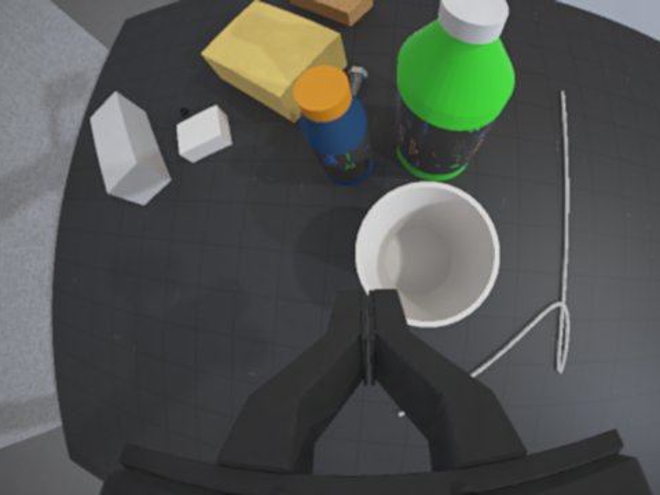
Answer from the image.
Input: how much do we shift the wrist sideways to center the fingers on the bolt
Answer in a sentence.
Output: My estimate is 0.5 centimetres to the left.
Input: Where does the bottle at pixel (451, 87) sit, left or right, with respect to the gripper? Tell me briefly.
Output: Should be right.
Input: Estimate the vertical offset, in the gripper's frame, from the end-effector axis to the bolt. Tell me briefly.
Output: 6.5 centimetres up in the tool frame.
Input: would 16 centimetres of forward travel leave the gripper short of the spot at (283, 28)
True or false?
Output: true
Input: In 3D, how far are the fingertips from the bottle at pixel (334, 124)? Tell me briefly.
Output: Around 11.6 centimetres, I'd say.
